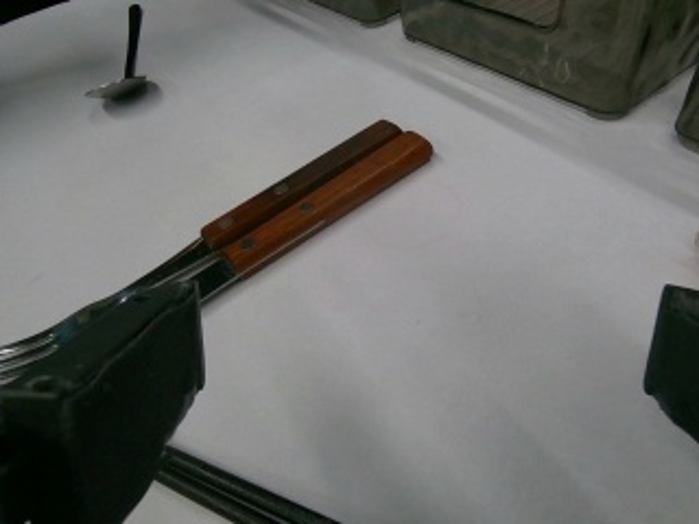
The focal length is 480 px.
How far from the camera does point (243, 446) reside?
0.464 feet

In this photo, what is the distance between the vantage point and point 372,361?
0.151 meters

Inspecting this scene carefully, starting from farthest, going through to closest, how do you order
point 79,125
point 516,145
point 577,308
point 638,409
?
point 79,125
point 516,145
point 577,308
point 638,409

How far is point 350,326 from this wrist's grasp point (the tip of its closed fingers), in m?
0.054

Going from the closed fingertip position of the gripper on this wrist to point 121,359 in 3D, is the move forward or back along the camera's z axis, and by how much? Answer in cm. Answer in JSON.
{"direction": "back", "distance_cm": 4.5}

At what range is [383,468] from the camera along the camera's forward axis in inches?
5.07

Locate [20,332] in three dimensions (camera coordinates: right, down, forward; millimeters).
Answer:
(-127, 28, 191)

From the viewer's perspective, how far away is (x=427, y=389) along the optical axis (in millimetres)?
140

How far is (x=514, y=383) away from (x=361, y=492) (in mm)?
53

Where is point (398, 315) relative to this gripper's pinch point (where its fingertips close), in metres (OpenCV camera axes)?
(0.002, 0.012, 0.048)

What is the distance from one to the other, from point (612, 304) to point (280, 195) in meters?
0.129

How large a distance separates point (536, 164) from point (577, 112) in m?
0.041

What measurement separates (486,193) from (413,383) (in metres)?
0.086

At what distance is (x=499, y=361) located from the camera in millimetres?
141

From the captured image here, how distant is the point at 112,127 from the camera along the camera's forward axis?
28.9cm

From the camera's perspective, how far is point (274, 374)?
0.509 feet

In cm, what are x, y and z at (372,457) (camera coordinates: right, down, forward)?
(0.7, 5.4, 13.1)

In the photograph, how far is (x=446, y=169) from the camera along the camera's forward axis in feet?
0.663

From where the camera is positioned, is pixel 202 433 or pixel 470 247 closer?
pixel 202 433

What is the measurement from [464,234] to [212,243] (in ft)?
0.318

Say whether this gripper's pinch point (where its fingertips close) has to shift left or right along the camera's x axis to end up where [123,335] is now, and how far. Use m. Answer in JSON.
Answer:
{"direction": "left", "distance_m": 0.048}

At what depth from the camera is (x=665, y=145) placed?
0.605 feet

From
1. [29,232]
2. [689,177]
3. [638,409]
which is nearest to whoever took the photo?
[638,409]

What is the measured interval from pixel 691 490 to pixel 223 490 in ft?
0.392

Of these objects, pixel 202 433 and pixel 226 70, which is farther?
pixel 226 70

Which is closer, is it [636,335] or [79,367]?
[79,367]

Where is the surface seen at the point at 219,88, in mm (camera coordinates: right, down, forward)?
(-79, -106, 294)
